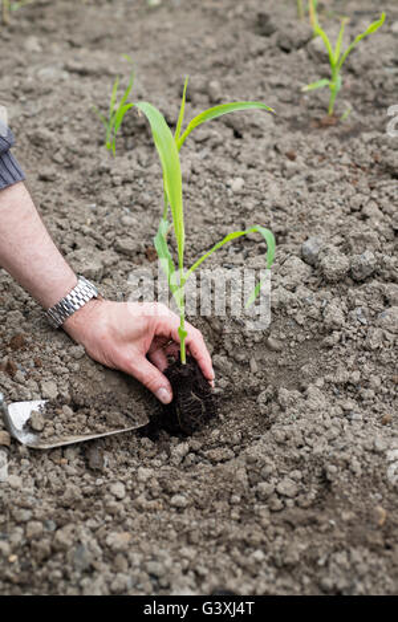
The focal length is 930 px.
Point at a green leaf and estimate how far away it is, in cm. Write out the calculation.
Pixel: (169, 171)
Opposite edges: (150, 104), (182, 268)
Apparent span = sqrt((182 - 150)**2 + (268 - 104)**2) = 167 px
True span ~ 16.7 cm
Distance = focal length * true span / apparent span = 930 * 16.7 / 167 = 93.0 cm
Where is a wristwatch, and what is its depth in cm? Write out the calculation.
Pixel: (72, 303)
Opposite edges: (49, 321), (92, 284)
Apparent span = sqrt((92 - 49)**2 + (321 - 284)**2) = 57 px
True span ~ 6.1 cm
Distance = focal length * true span / apparent span = 930 * 6.1 / 57 = 99.5 cm
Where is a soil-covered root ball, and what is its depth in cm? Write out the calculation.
Pixel: (186, 399)
Opposite edges: (182, 433), (193, 358)
Apparent span = sqrt((193 - 182)**2 + (433 - 358)**2) = 76 px
True span ~ 8.1 cm
Distance = focal length * true span / apparent span = 930 * 8.1 / 76 = 99.1 cm
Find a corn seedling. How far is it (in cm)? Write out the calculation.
Pixel: (177, 200)
Opposite edges: (185, 84), (185, 362)
Apparent span = 362 - 84 = 278 px
True span ~ 27.9 cm
Distance = focal length * true span / apparent span = 930 * 27.9 / 278 = 93.3 cm
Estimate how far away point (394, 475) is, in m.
0.909
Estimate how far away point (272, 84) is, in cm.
141.1
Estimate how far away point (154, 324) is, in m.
0.995
